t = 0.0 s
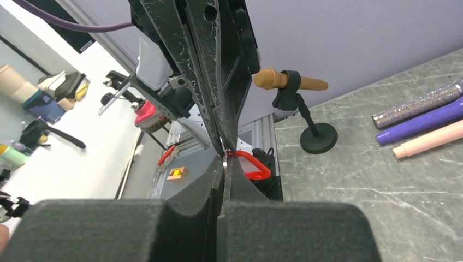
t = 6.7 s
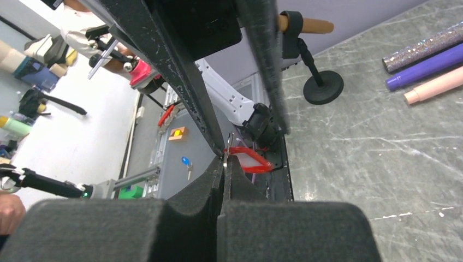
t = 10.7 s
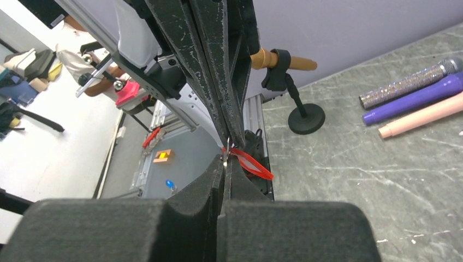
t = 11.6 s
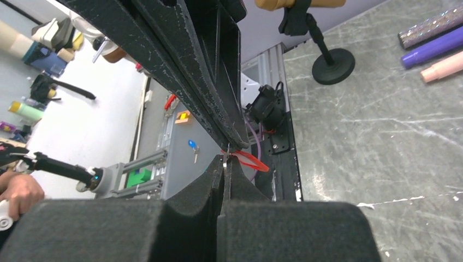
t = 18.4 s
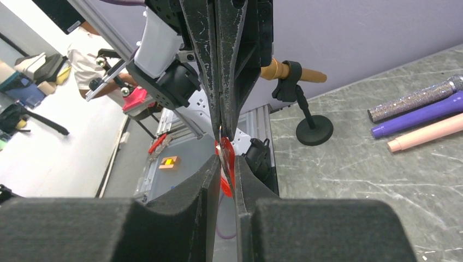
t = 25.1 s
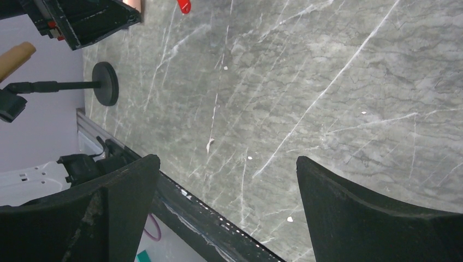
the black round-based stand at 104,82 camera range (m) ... 0.57
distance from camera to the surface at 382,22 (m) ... 0.24
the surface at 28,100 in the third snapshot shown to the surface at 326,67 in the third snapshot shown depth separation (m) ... 1.52
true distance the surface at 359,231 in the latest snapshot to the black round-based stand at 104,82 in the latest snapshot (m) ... 0.63
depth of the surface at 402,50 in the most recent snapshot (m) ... 0.23
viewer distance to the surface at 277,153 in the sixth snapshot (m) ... 0.34
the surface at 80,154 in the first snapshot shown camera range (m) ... 2.44
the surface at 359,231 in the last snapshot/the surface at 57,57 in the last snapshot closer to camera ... surface at 359,231 in the last snapshot
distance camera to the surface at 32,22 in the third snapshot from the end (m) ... 2.57
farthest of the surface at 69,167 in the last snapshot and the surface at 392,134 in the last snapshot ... surface at 69,167 in the last snapshot
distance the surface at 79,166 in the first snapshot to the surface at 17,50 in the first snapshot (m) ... 1.53
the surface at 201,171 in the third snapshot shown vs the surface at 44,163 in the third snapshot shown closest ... surface at 201,171 in the third snapshot shown
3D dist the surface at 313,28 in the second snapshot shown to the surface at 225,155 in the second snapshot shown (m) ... 0.51
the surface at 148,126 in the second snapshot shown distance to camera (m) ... 2.75
